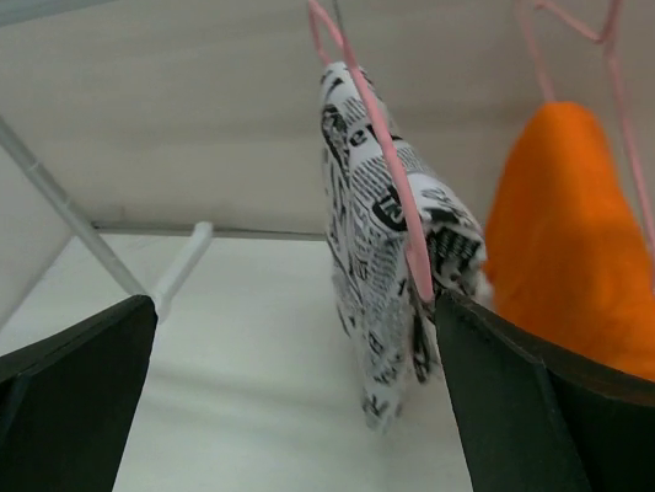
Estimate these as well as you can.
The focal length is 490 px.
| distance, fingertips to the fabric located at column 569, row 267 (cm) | 27 |
